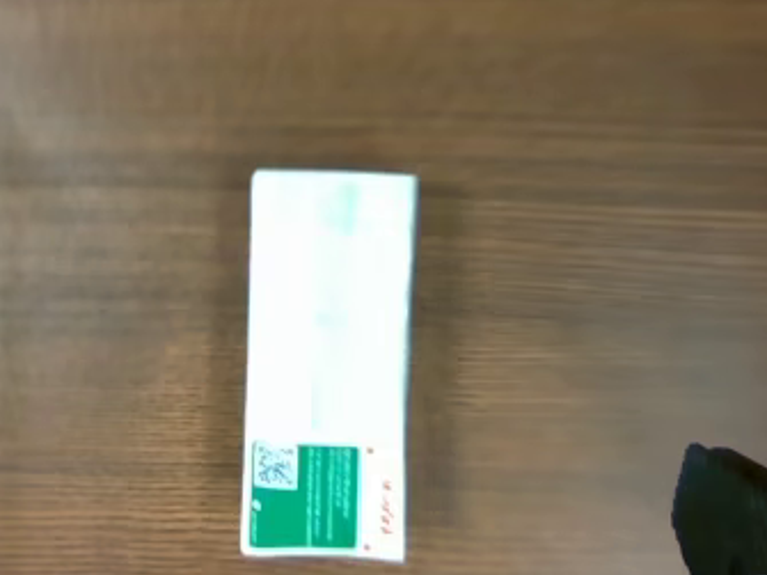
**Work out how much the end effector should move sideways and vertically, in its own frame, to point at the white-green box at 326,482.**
Left by 0.5 centimeters, down by 10.3 centimeters

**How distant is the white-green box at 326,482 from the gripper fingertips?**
About 14.6 centimeters

